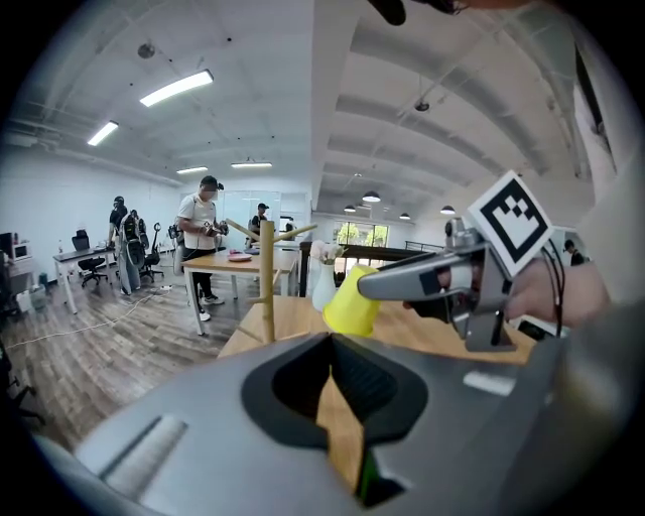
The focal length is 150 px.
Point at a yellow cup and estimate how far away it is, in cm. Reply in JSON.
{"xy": [350, 312], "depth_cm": 16.9}
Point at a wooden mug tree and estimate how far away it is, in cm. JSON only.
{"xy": [267, 280], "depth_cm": 22.6}
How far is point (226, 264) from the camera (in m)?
1.160
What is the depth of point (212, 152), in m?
3.698
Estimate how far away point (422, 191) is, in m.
5.556
